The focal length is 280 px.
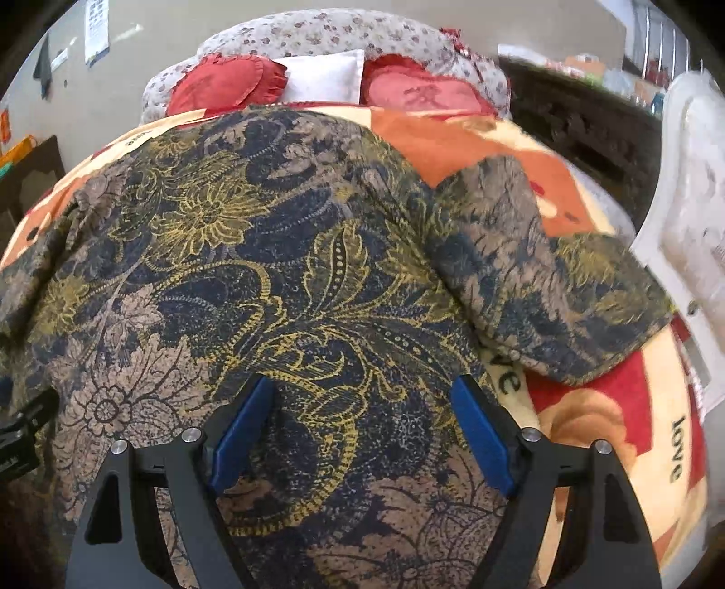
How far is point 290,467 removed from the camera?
90 millimetres

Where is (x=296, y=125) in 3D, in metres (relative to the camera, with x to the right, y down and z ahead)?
(-0.059, -0.157, 0.203)

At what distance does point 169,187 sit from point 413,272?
22.1 cm

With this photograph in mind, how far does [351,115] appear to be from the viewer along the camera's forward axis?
0.249 meters

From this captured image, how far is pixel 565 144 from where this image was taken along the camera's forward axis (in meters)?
0.693

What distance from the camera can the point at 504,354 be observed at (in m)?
0.120

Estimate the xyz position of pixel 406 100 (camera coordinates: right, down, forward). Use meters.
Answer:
(0.119, -0.566, 0.618)

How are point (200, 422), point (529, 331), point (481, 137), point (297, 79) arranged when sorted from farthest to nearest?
point (297, 79) > point (481, 137) > point (529, 331) > point (200, 422)

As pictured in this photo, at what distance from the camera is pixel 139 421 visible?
9.0 centimetres

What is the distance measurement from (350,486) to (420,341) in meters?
0.074

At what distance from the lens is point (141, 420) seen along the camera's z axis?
9.0 cm

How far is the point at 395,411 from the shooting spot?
11.0 centimetres

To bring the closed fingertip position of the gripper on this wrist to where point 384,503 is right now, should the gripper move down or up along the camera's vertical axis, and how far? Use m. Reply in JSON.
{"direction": "down", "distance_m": 0.037}

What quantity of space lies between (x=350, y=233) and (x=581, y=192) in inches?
16.29

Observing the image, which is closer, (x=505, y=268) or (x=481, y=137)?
(x=505, y=268)

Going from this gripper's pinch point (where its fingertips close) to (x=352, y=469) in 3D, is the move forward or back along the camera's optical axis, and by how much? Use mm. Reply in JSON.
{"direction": "back", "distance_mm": 38}

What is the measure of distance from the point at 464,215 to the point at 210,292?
162 mm

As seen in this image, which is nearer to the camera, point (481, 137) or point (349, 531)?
point (349, 531)

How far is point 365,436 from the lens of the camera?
0.101 m

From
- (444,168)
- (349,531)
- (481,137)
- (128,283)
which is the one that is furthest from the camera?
(481,137)

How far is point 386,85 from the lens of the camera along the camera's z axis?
63.0 cm

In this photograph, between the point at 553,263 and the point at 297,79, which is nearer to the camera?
the point at 553,263

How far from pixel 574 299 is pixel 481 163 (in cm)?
14.0

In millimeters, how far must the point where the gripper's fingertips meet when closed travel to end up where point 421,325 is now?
39

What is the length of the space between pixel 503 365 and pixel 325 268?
11.6 centimetres

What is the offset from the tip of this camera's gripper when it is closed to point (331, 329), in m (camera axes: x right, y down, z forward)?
(-0.016, -0.025, 0.000)

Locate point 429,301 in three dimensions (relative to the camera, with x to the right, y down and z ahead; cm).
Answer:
(3.5, -0.2, 14.7)
